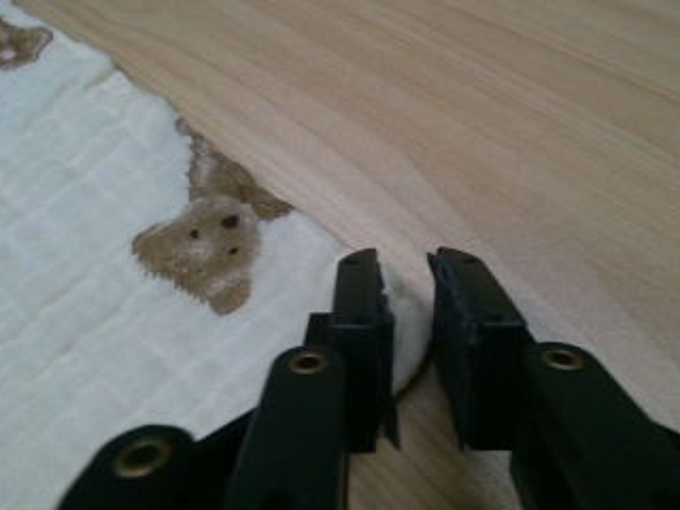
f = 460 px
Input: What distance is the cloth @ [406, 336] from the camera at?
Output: About 0.094 m.
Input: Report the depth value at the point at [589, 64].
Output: About 0.149 m.
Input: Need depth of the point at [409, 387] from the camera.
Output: About 0.097 m.
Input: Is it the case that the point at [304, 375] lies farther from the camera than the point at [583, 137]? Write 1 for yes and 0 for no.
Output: 0
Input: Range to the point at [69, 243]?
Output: About 0.137 m.
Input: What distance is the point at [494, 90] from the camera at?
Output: About 0.147 m.
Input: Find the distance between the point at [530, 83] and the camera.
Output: About 0.147 m.
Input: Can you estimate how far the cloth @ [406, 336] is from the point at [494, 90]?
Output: About 0.096 m.
